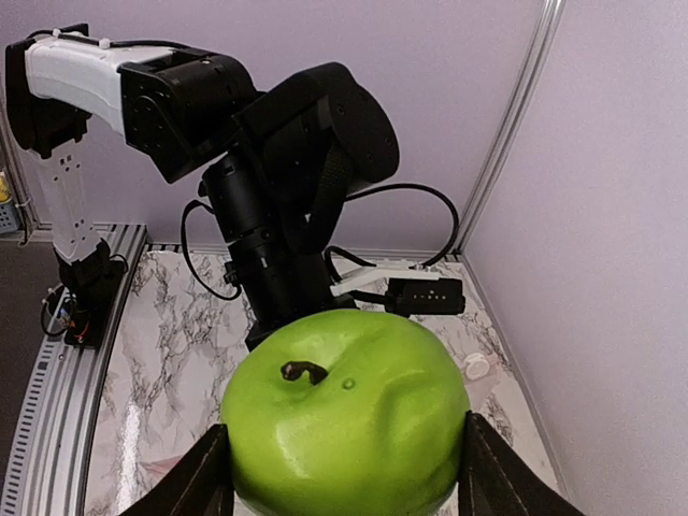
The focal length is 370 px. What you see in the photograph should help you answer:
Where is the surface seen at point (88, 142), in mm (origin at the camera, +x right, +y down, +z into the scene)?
(-491, -225, 604)

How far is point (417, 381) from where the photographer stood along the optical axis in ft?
0.275

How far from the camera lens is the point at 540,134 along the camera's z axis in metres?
0.613

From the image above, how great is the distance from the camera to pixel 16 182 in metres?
0.582

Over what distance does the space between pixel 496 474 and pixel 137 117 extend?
9.40 inches

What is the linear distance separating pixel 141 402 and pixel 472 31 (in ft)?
2.735

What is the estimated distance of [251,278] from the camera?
0.719 feet

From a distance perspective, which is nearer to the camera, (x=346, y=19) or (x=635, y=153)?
(x=635, y=153)

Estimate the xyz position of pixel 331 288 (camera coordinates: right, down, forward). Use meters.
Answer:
(-0.002, 0.021, 0.234)

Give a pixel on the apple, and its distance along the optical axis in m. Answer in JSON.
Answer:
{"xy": [344, 419], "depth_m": 0.073}

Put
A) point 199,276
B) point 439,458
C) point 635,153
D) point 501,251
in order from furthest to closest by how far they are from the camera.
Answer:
point 501,251 → point 199,276 → point 635,153 → point 439,458

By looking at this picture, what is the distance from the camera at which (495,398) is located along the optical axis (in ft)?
1.862

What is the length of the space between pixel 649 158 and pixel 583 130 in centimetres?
14.8

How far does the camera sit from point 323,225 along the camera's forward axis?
196mm

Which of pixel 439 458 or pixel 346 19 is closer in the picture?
pixel 439 458

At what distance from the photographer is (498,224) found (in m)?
0.749

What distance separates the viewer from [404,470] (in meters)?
0.071

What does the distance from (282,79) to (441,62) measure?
11.60 inches
